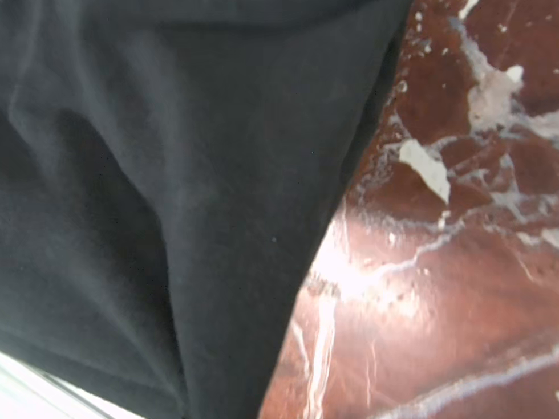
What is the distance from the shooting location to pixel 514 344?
178 millimetres

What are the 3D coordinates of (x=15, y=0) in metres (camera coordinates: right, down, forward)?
(-0.118, -0.088, 0.151)

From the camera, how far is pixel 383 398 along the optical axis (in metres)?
0.196

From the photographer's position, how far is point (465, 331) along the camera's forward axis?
0.181 metres

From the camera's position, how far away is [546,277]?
0.169 m

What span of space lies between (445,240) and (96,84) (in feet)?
0.496

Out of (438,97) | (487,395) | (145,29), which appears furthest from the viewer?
(487,395)

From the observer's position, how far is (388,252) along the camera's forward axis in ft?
0.590

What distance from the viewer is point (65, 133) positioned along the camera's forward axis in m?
0.132

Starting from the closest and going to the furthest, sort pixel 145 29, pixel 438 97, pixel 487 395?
pixel 145 29 < pixel 438 97 < pixel 487 395

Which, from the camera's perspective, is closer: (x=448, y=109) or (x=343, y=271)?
(x=448, y=109)

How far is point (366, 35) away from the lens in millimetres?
146

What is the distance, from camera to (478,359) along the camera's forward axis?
182mm

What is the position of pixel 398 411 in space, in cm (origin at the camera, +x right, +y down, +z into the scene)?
(5.3, 8.8, 19.6)

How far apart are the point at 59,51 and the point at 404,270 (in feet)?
0.555

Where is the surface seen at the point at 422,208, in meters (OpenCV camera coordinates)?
(0.057, -0.001, 0.173)

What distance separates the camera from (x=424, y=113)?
0.537ft

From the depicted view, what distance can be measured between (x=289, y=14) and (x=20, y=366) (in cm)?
27.9

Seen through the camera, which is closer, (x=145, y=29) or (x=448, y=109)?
(x=145, y=29)

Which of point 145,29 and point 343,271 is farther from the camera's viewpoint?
point 343,271

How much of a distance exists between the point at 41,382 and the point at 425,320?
0.816ft

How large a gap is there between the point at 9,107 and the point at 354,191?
0.487 feet
